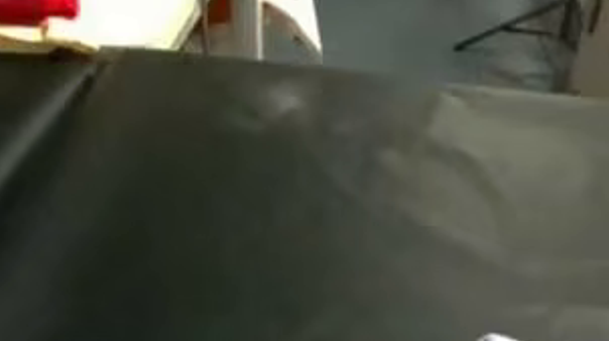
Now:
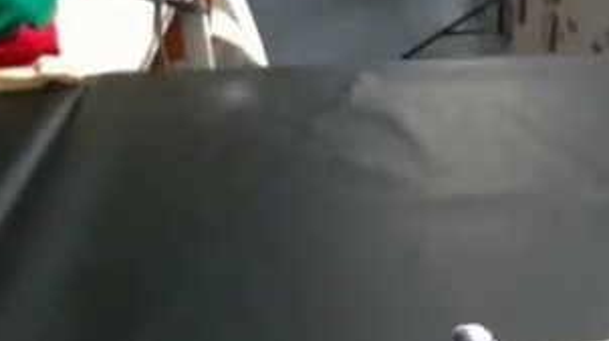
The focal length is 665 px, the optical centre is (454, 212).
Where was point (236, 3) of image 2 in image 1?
out of view
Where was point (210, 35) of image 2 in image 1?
[261, 5]
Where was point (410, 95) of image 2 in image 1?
[508, 141]
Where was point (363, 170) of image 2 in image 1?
[443, 246]
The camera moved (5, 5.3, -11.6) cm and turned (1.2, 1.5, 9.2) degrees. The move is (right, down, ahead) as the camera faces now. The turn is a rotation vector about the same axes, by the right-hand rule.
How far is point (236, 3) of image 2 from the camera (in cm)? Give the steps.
Match in image 1: out of view, so can't triangulate
Depth by eye ≈ 113.2 cm
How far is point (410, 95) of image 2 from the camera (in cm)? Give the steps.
Match in image 1: (508, 141)
Lens distortion: small
Without the rotation = (508, 141) rotated by (-1.2, -1.5, -9.2) degrees = (480, 149)
Disparity in x = 480 − 410 = 70 px
Pixels from centre = 480 − 454 = 26 px
Depth = (focal length × move right − pixels from centre × move ahead) / disparity = (665 × 5 − 26 × (-11.6)) / 70 = (3325 − (-301.6)) / 70 = 3626.6 / 70 = 51.8 cm
